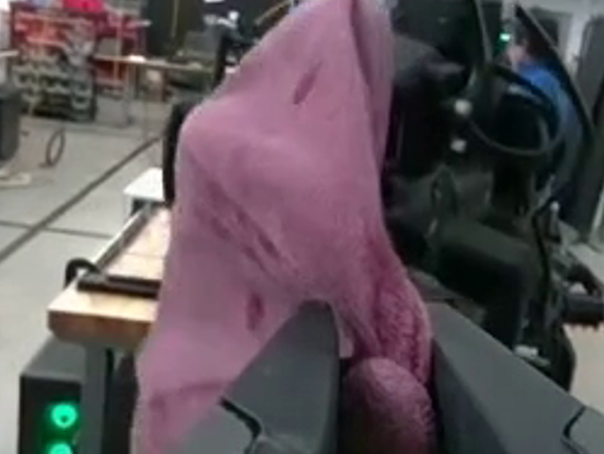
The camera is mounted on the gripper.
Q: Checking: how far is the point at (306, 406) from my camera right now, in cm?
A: 7.5 centimeters
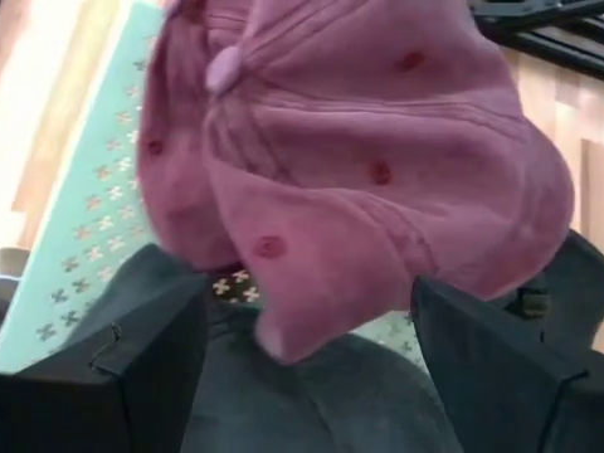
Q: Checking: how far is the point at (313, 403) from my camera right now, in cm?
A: 15.5 centimeters
